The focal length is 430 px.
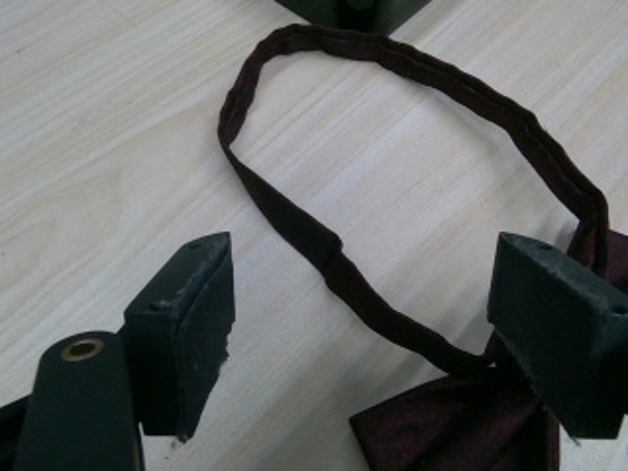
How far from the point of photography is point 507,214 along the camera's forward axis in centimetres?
16.0

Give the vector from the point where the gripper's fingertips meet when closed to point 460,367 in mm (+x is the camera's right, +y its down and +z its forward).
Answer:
(33, 34, 19)

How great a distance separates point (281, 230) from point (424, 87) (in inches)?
3.66

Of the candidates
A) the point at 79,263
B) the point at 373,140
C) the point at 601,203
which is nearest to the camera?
the point at 601,203

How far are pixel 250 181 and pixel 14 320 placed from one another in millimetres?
93

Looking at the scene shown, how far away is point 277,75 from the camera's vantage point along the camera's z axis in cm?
19.1

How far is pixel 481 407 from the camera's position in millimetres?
123

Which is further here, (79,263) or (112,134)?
(112,134)

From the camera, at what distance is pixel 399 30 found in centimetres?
20.2

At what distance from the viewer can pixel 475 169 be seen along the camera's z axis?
0.168 metres

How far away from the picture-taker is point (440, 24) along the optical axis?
0.204m

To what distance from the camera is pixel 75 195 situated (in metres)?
0.167

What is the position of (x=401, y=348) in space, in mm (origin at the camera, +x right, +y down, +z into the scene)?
(29, 37, 140)

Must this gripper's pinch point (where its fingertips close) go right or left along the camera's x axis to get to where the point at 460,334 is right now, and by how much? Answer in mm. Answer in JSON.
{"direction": "right", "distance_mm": 36}

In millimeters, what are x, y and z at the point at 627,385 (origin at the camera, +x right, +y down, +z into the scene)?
(52, 25, 68)

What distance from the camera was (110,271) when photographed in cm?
15.3

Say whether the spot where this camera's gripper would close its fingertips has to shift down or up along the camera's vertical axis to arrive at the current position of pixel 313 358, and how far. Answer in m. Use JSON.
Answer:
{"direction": "down", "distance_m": 0.033}

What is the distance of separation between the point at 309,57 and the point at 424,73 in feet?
0.174

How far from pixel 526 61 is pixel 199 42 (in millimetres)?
153

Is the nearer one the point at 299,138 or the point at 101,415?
the point at 101,415

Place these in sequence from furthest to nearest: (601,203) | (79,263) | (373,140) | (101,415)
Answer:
(373,140)
(79,263)
(601,203)
(101,415)

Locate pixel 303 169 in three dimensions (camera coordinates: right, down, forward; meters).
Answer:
(-0.004, -0.026, 0.170)

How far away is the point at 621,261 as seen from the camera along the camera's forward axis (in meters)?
0.139

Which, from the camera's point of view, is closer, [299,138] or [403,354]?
[403,354]

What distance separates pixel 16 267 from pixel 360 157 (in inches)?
5.26

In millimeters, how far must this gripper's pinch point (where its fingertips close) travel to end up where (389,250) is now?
44

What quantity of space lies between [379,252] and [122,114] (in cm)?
12.4
